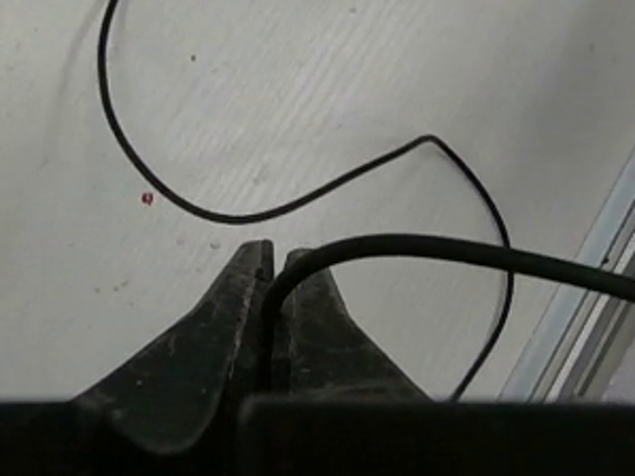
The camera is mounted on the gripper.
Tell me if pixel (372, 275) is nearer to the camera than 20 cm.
No

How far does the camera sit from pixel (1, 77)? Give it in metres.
Approximately 0.256 m

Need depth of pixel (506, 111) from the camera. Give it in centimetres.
Approximately 31.9 cm

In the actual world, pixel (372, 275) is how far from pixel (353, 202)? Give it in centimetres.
Approximately 2.8 cm

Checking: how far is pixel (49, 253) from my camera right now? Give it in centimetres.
Approximately 27.1 cm

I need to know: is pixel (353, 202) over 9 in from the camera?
Yes

